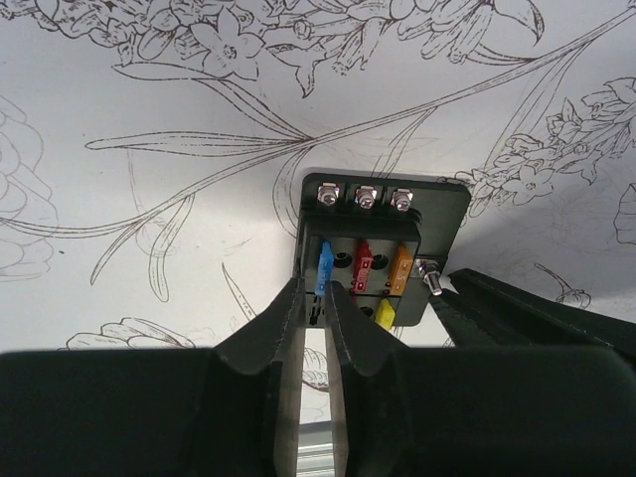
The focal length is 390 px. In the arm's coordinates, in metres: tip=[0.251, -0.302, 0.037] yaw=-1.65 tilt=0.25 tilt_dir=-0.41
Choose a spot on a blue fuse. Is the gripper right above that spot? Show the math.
Blue fuse: pixel (325, 263)
Spot straight below the gripper: (300, 265)
Error right in the picture ~ 0.008 m
Error up in the picture ~ 0.008 m
Picture right, in the arm's axes = (cos(yaw), sin(yaw)) = (cos(-1.65), sin(-1.65)) = (-0.079, -0.997)
Picture up, in the arm's axes = (-sin(yaw), cos(yaw)) = (0.997, -0.079)
Move = error right * picture right + error up * picture up = 0.008 * (-0.079, -0.997) + 0.008 * (0.997, -0.079) = (0.007, -0.009) m
Target = tip + move = (0.251, -0.302) + (0.007, -0.009) = (0.258, -0.311) m
Length of the move = sqrt(0.007**2 + (-0.009)**2) = 0.011 m
Lined up (within 0.02 m)? 0.011 < 0.02, so yes
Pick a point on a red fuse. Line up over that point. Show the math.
Red fuse: pixel (363, 253)
Spot straight below the gripper: (300, 265)
Error right in the picture ~ 0.024 m
Error up in the picture ~ 0.009 m
Picture right, in the arm's axes = (cos(yaw), sin(yaw)) = (cos(-1.65), sin(-1.65)) = (-0.079, -0.997)
Picture up, in the arm's axes = (-sin(yaw), cos(yaw)) = (0.997, -0.079)
Move = error right * picture right + error up * picture up = 0.024 * (-0.079, -0.997) + 0.009 * (0.997, -0.079) = (0.007, -0.025) m
Target = tip + move = (0.251, -0.302) + (0.007, -0.025) = (0.258, -0.327) m
Length of the move = sqrt(0.007**2 + (-0.025)**2) = 0.026 m
Lined up before the move (within 0.02 m)? 0.026 >= 0.02, so no
